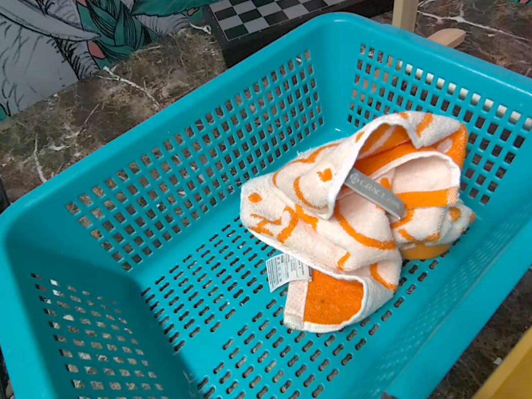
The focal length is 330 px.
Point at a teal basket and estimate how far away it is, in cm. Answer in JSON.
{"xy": [134, 305], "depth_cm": 28.5}
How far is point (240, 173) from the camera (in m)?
0.333
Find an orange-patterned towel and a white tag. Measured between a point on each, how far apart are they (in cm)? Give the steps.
Orange-patterned towel: pixel (303, 214), depth ≈ 29.0 cm
White tag: pixel (283, 268), depth ≈ 28.5 cm
Gap in the image plane ≈ 4.6 cm
Depth gap = 29.0 - 28.5 = 0.5 cm
Straight-line distance = √(gap in the image plane² + depth gap²) = √(4.6² + 0.5²) = 4.6 cm
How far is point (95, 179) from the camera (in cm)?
25.3
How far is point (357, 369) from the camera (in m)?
0.241
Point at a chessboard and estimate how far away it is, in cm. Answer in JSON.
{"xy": [253, 18], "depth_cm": 50.4}
